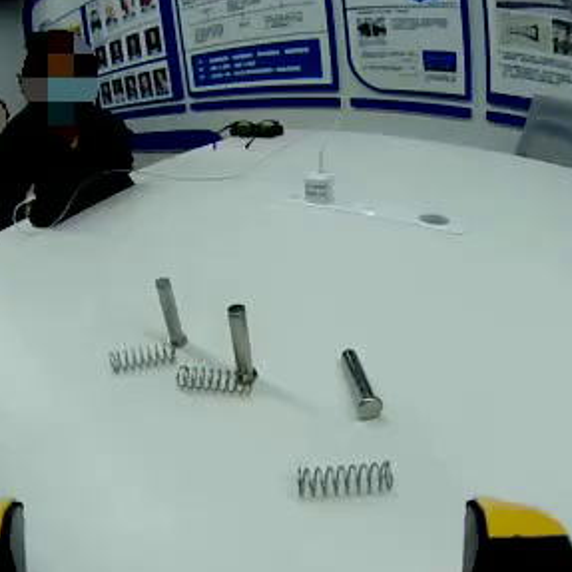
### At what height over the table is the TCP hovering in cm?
8.1

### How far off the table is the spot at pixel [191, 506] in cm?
0.0

